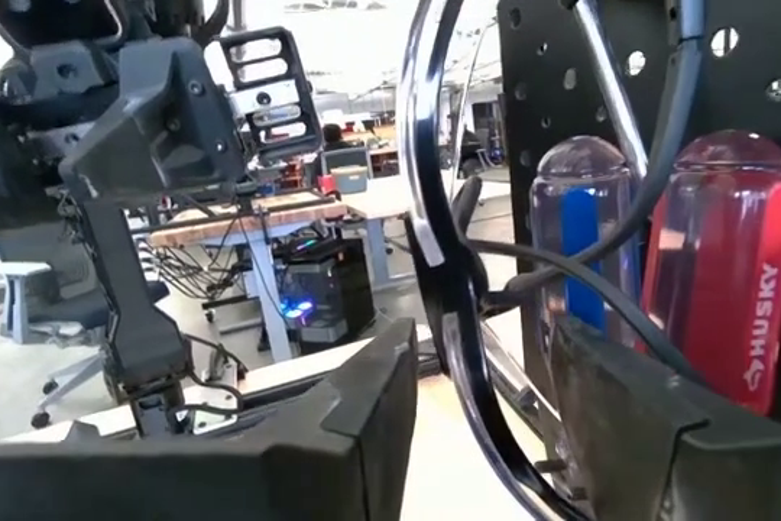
Distance from the end of the fingers to the red-handled screwdriver, please. Give it in cm. Answer in JSON.
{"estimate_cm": 5.9}
